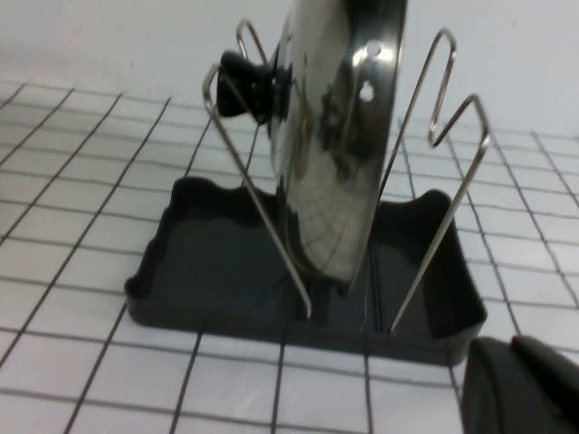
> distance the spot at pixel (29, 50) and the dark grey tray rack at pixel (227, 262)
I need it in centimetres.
Approximately 31.8 cm.
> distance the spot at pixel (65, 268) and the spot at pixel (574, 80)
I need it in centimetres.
Approximately 45.6 cm.
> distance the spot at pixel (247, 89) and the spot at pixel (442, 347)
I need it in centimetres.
Approximately 17.5 cm.
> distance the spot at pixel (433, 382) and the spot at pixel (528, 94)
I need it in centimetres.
Approximately 32.8 cm.
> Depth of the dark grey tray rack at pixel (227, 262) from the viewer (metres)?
Close to 0.368 m.
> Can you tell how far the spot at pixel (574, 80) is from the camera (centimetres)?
I'd estimate 50.0 cm.
